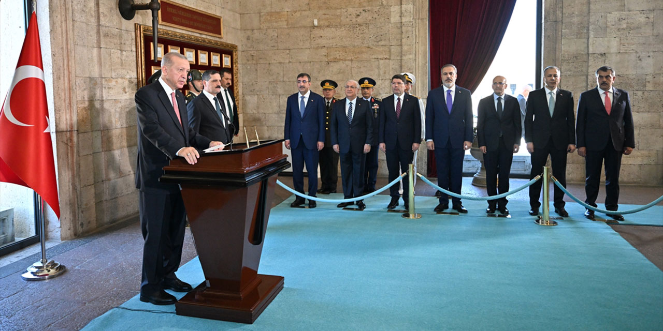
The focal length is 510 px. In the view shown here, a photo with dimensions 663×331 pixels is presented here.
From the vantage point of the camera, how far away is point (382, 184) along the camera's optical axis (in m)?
7.98

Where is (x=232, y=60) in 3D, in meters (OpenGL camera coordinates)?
(-1.69, 1.80, -8.73)

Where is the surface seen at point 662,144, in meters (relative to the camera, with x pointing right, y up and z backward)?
(4.92, 0.31, -7.60)

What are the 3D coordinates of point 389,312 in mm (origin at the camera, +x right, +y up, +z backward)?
(357, -901, -3131)

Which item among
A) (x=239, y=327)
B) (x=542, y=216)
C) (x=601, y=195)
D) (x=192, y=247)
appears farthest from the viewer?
(x=601, y=195)

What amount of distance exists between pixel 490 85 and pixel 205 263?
673 centimetres

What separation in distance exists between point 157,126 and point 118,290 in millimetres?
1343

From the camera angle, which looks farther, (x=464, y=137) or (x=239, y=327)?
(x=464, y=137)

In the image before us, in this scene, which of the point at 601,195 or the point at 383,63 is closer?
the point at 601,195

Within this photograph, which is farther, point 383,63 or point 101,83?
point 383,63

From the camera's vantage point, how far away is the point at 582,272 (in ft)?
12.6

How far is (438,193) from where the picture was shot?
6.44 metres

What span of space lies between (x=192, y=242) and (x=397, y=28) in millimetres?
5172

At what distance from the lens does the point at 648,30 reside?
7.46 m

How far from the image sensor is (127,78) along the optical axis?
5.87 m

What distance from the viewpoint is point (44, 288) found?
3699 millimetres

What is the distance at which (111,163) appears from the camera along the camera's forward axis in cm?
564

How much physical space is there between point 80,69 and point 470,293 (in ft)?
14.0

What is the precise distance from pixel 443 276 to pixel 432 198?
10.3 feet

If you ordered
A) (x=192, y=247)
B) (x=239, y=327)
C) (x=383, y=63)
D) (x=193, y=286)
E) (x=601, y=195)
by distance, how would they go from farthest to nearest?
(x=383, y=63)
(x=601, y=195)
(x=192, y=247)
(x=193, y=286)
(x=239, y=327)

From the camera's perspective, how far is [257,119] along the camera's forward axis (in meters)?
9.18

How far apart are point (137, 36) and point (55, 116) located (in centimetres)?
156

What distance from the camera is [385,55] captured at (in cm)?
841
